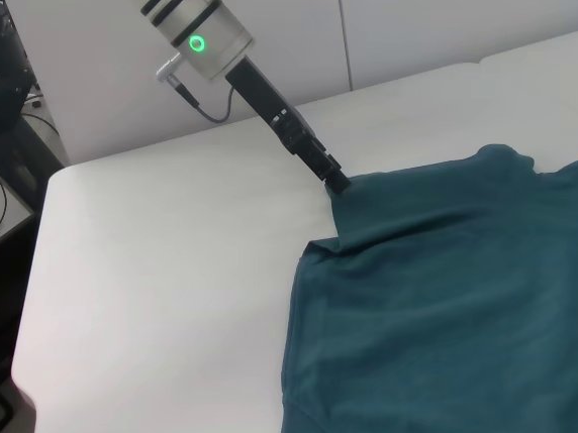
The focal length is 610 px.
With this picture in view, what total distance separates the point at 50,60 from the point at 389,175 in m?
0.445

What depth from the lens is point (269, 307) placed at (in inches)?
18.83

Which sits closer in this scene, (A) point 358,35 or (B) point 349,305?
(B) point 349,305

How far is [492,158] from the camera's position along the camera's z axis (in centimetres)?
57.5

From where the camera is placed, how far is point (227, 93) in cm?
82.7

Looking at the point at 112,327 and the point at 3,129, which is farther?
the point at 3,129

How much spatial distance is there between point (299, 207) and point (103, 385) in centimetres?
25.0

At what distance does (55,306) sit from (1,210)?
1.527 meters

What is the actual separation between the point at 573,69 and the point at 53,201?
65.3cm

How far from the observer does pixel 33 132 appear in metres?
2.042

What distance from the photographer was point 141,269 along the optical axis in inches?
22.04

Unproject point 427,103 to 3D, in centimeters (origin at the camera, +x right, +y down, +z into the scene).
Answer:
(17.3, -14.1, 75.8)

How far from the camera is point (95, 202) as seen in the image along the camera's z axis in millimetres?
700

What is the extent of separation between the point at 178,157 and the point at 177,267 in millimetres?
247

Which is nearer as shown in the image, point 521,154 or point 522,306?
point 522,306

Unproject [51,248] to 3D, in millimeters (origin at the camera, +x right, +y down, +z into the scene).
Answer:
(-238, 32, 626)

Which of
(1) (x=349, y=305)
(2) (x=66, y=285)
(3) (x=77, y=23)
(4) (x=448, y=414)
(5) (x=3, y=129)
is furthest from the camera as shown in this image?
(5) (x=3, y=129)

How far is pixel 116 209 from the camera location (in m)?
0.675

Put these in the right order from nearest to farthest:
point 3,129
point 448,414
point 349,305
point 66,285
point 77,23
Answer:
point 448,414 < point 349,305 < point 66,285 < point 77,23 < point 3,129

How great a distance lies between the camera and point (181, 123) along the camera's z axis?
831mm

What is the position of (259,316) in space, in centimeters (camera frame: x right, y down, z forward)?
(-2.3, 7.7, 47.1)

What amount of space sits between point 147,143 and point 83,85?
10.9 cm

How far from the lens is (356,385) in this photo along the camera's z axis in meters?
0.386
